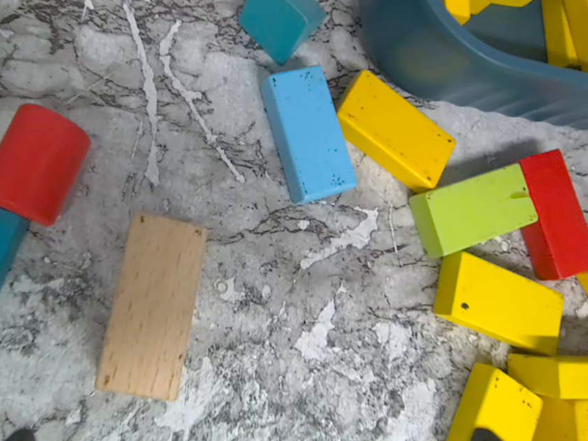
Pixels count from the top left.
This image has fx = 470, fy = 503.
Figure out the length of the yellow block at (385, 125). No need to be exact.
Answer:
58 mm
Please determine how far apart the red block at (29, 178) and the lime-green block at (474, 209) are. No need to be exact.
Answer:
196 mm
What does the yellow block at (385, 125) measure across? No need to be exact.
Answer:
32 mm
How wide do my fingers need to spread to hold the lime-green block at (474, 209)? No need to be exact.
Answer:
28 mm
